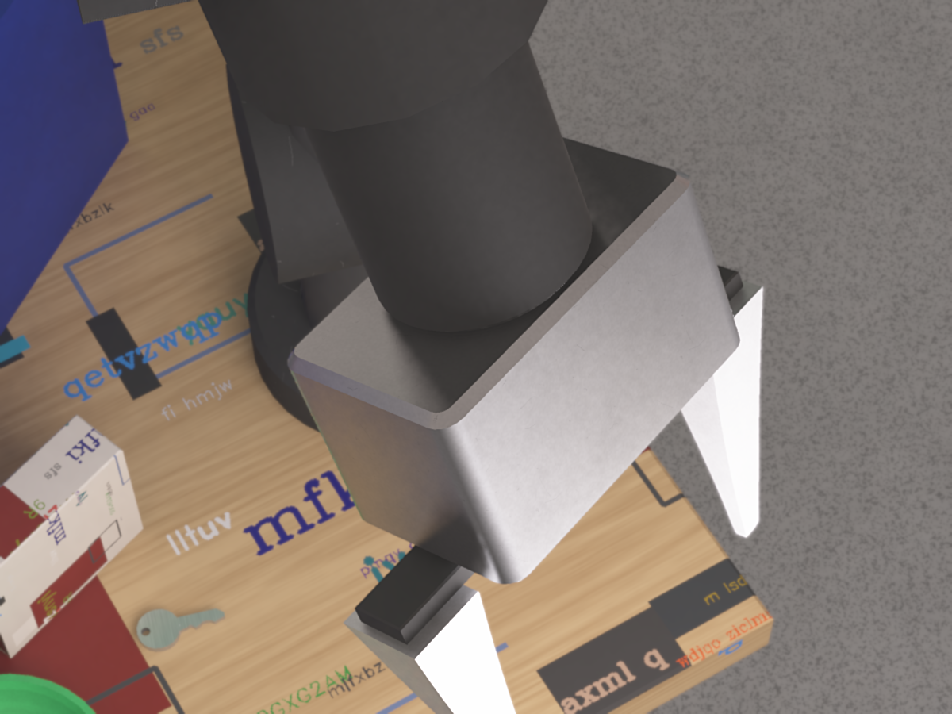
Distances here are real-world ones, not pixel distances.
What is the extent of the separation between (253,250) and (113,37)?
0.486 feet

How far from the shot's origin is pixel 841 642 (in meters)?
1.763

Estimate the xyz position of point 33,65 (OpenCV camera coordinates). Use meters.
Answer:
(-0.192, -0.127, 1.081)

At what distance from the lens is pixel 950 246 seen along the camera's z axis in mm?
1934

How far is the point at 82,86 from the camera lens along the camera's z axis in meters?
1.137

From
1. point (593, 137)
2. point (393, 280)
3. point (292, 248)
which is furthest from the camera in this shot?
point (593, 137)

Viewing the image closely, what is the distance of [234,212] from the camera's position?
119.0 cm

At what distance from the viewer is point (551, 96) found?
2010 millimetres

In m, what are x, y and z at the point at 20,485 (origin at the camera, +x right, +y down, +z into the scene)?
(-0.189, 0.053, 1.032)

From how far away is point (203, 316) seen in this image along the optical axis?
45.69 inches

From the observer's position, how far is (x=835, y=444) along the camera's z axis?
1.845 m

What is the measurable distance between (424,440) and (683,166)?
4.728 feet

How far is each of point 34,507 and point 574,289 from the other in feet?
1.674

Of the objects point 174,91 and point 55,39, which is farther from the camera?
point 174,91

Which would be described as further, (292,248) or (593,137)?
(593,137)

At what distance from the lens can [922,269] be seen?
6.310 ft

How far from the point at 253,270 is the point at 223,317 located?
0.036m

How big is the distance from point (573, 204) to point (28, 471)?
0.525 metres

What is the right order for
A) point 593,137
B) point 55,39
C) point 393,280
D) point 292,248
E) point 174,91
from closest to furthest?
point 393,280 → point 292,248 → point 55,39 → point 174,91 → point 593,137

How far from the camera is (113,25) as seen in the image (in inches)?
49.14

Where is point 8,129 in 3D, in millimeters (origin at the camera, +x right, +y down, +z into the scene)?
(-203, -99, 1082)

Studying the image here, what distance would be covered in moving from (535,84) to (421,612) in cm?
13.0

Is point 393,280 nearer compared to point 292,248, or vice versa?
point 393,280
